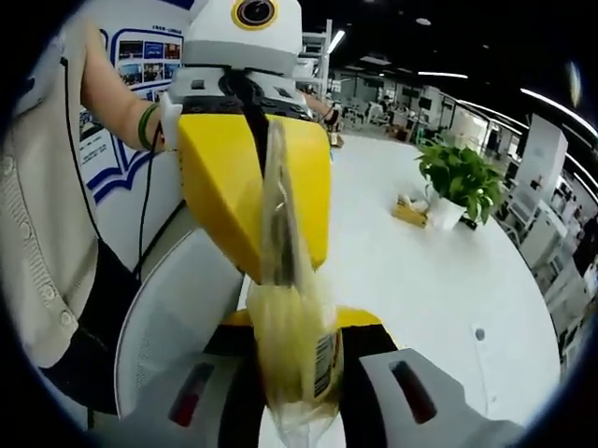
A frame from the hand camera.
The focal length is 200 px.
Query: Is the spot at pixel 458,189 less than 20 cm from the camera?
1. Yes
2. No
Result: 2
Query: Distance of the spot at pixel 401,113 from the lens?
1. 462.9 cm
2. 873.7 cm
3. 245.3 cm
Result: 1
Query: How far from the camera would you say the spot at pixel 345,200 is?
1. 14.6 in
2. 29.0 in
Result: 2
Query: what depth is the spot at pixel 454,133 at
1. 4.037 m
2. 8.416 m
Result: 1
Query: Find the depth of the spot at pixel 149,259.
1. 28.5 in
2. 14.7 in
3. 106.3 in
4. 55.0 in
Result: 4
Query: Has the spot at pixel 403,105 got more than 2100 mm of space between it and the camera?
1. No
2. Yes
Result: 2
